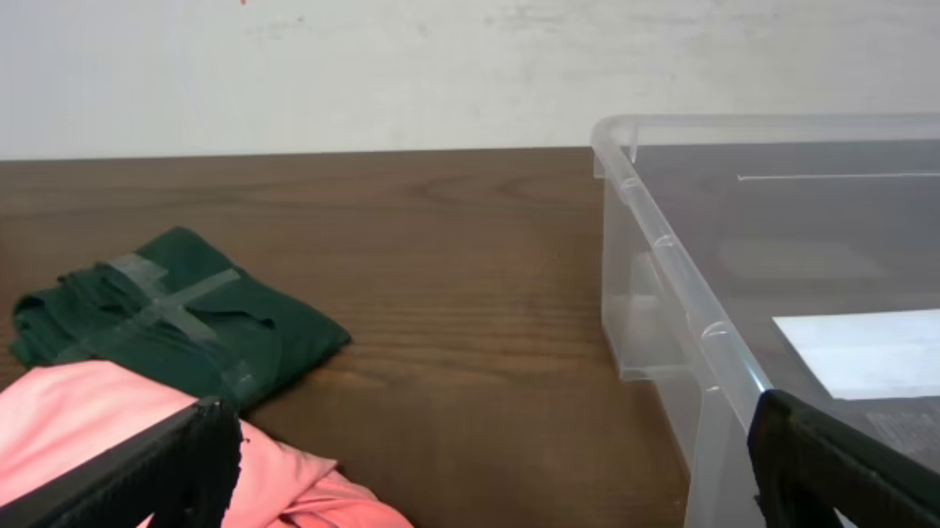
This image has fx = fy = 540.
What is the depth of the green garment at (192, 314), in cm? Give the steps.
True span ≈ 17.1 cm
Opposite edges: (55, 287), (343, 344)
Span in pixels = sqrt((343 - 55)^2 + (344 - 287)^2) = 294 px
Distance = focal length * true span / span in pixels = 540 * 17.1 / 294 = 31.4 cm
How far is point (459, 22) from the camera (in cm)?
53.0
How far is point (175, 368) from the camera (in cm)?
28.2
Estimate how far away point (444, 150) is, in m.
0.615
